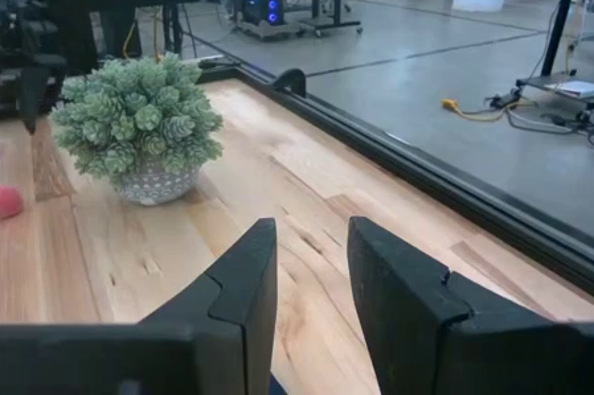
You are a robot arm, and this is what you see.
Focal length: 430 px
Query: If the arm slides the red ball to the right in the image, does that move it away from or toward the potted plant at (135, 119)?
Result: toward
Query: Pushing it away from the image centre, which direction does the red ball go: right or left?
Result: left
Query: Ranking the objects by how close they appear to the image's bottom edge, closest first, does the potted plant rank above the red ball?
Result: no
